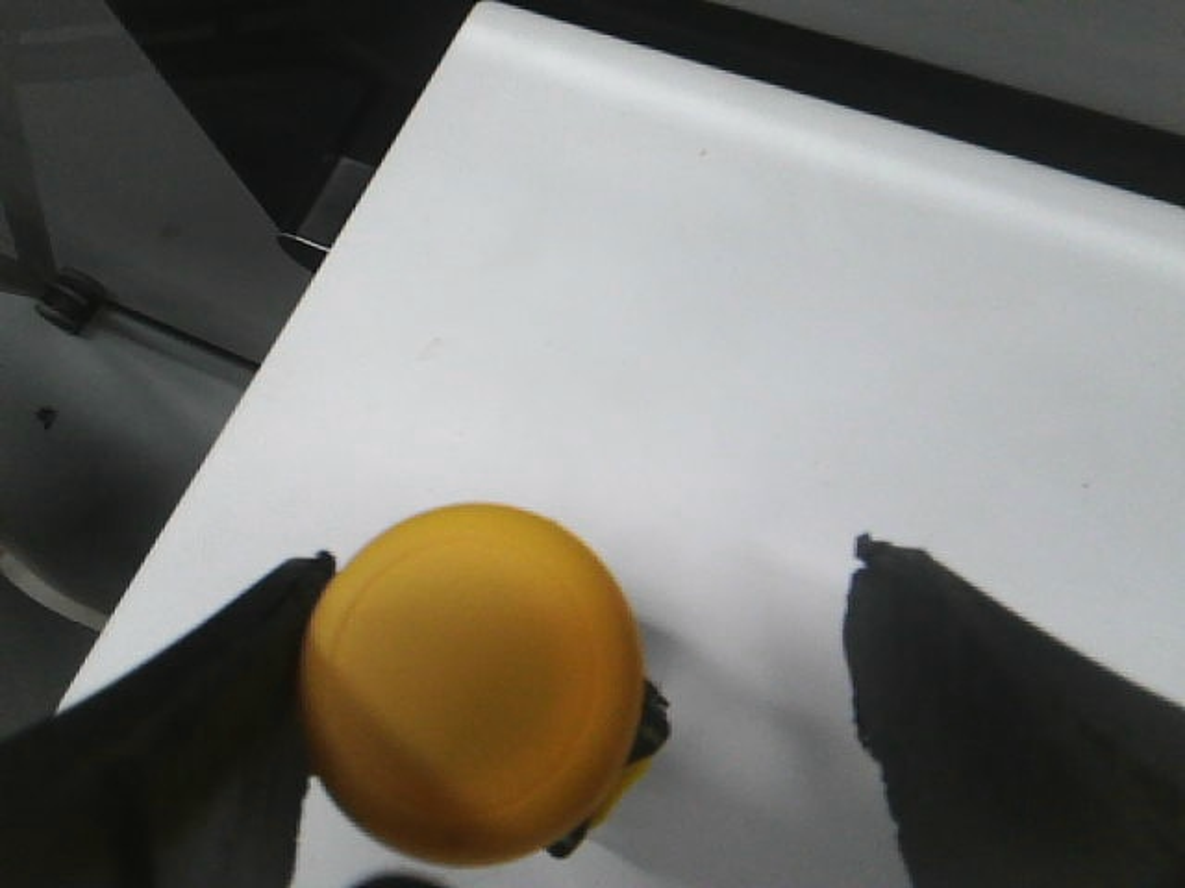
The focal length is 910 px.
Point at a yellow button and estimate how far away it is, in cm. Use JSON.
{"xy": [471, 670], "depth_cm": 9.8}
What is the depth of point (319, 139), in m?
0.368
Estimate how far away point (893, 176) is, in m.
0.202
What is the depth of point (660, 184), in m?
0.206
